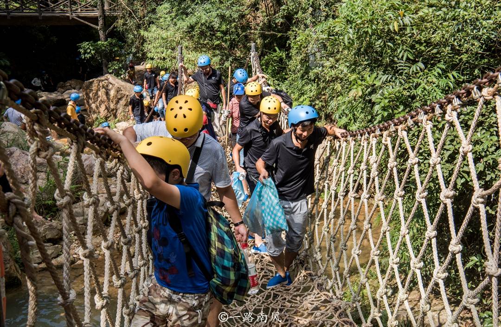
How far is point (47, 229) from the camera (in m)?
5.137
